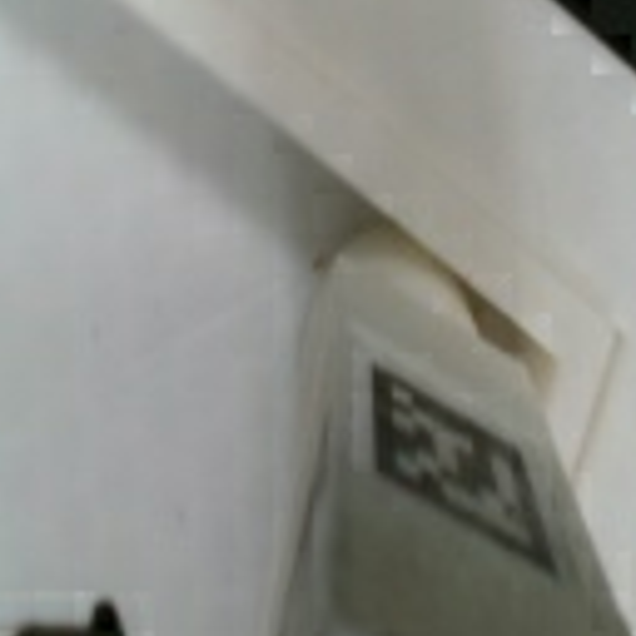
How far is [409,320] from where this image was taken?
4.49 inches

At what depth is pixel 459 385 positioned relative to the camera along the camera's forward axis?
0.105 meters

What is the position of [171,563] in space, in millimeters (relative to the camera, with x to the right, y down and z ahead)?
(-27, 25, 150)

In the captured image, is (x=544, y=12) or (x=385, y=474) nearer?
(x=385, y=474)

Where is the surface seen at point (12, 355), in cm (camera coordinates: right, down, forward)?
(-5.3, 0.4, 14.5)

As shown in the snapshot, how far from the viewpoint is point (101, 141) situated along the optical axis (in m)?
0.139

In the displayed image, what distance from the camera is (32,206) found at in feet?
0.463

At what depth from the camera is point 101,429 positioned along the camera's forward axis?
147 millimetres

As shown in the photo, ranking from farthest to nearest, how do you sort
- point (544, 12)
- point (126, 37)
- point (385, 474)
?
1. point (126, 37)
2. point (544, 12)
3. point (385, 474)

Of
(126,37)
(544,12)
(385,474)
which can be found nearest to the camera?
(385,474)

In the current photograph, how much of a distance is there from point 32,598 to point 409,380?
0.086m

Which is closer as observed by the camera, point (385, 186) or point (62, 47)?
point (385, 186)

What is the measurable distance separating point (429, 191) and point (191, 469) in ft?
0.191

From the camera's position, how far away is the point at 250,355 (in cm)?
14.4

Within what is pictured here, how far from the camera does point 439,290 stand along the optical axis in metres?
0.120

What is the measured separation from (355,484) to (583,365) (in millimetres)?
54

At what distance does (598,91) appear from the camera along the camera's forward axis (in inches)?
4.31

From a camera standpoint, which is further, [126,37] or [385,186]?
[126,37]

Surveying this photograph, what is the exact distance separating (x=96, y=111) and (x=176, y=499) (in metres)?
0.041

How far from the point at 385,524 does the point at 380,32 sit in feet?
0.163

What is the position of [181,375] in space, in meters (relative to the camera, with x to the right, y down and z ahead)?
(-0.024, 0.006, 0.145)

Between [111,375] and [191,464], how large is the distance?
1.7cm

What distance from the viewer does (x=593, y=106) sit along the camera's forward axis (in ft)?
0.360
